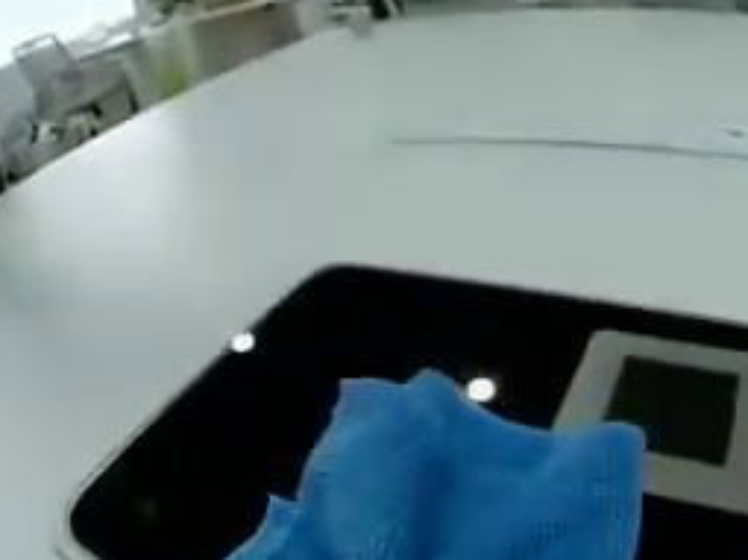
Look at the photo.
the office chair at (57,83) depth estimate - 342.4 cm
